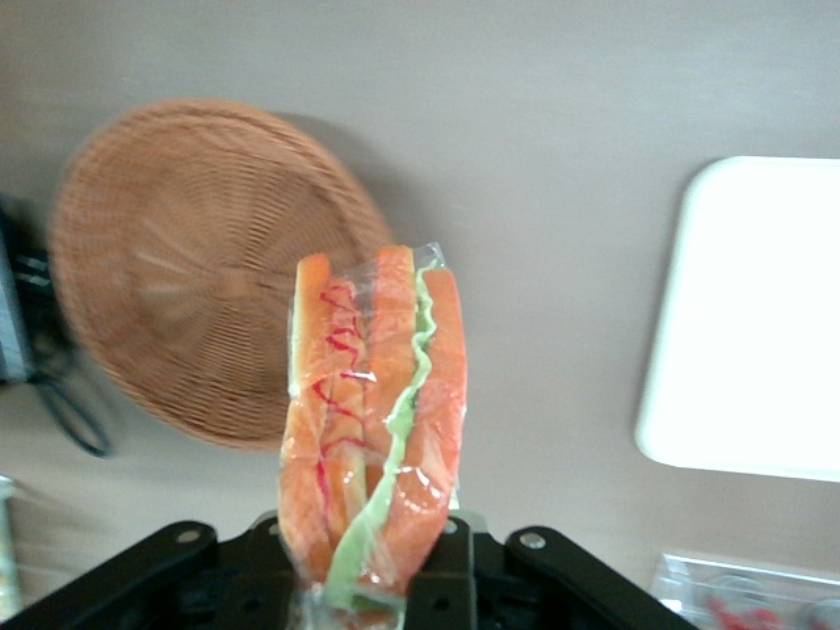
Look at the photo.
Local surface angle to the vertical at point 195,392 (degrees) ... 35
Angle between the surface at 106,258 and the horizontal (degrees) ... 57
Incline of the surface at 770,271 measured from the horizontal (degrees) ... 2
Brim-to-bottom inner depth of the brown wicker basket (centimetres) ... 4.6
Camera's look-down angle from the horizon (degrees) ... 68
